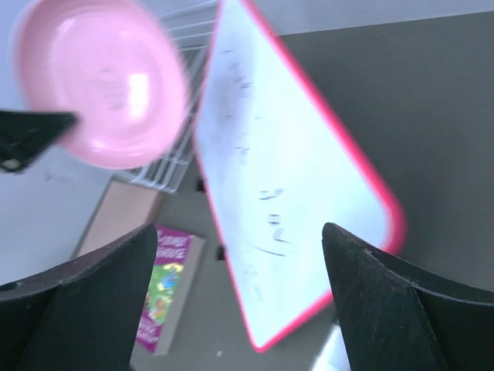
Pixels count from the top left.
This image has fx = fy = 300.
In the photo, is the pink plate at (96, 59) right or left of the whiteboard at (285, 171)?
=> Left
The whiteboard at (285, 171) doesn't move. Which direction in the frame, up or down, does the pink plate at (96, 59) have to travel to reach it?
=> Down
